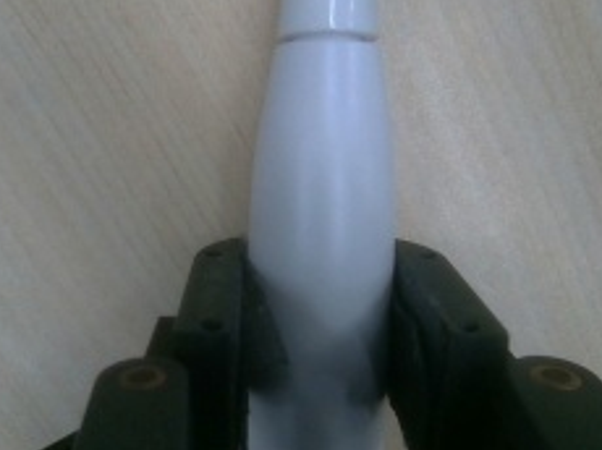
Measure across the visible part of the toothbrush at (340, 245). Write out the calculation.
True span: about 2.2 cm
Endpoints: (249, 244), (393, 247)
Span in pixels = sqrt((393 - 249)^2 + (247 - 244)^2) = 144 px
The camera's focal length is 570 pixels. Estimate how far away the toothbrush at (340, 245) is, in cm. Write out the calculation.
Distance = focal length * true span / span in pixels = 570 * 2.2 / 144 = 8.7 cm
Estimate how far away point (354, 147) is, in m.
0.081
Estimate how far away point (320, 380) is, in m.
0.084
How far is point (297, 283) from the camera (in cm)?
8.3
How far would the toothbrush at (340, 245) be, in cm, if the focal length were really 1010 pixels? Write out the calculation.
Distance = focal length * true span / span in pixels = 1010 * 2.2 / 144 = 15.4 cm
